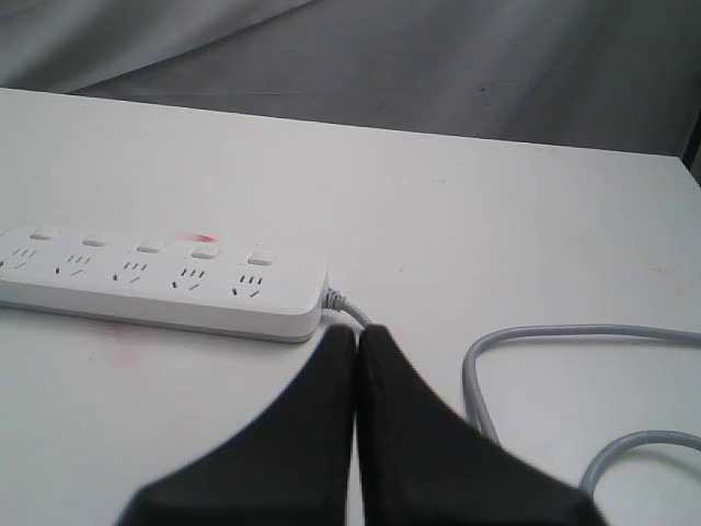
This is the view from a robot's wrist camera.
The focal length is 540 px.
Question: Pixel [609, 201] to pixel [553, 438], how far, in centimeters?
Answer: 32.2 centimeters

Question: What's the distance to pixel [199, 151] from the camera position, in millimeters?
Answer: It's about 615 millimeters away.

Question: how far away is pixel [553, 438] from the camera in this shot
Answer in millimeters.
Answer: It's about 316 millimeters away.

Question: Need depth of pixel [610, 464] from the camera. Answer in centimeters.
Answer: 30.3 centimeters.

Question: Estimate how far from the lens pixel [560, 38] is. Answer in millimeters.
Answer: Looks like 1118 millimeters.

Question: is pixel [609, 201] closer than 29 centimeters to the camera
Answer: no

